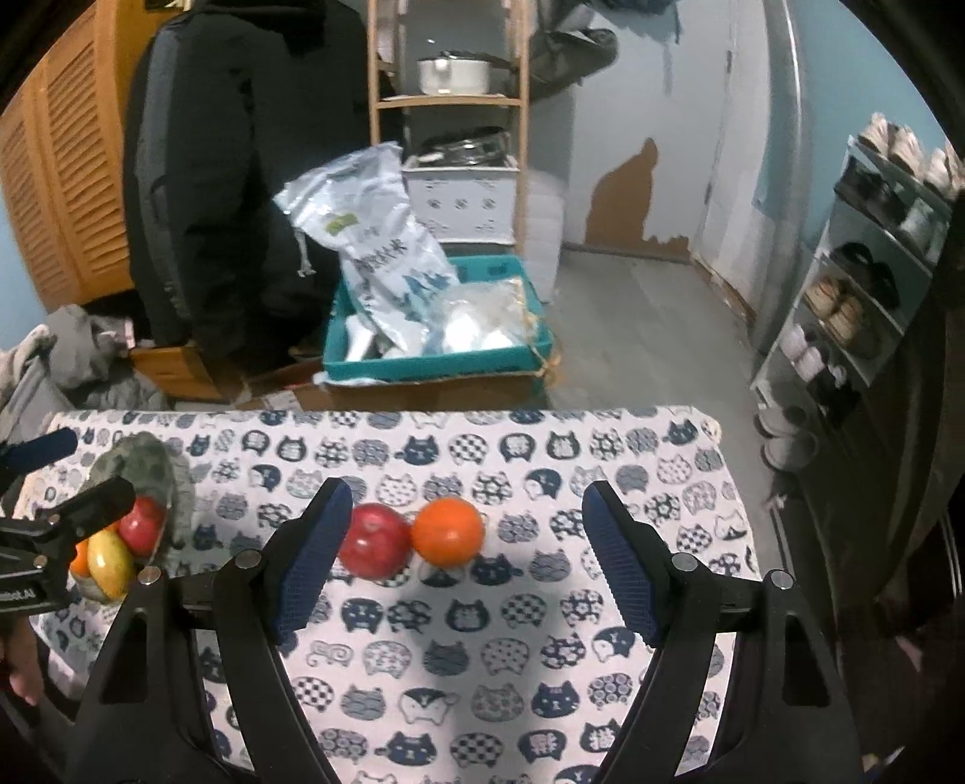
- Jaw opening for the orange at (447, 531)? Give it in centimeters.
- approx. 6.4 cm
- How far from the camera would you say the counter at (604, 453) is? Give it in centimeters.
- approx. 39.0 cm
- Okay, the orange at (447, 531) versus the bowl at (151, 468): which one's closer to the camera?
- the orange
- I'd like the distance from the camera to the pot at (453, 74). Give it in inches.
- approx. 20.6 in
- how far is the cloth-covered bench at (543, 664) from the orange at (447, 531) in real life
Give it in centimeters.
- approx. 15.2 cm
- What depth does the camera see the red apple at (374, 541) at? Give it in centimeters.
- approx. 28.4 cm
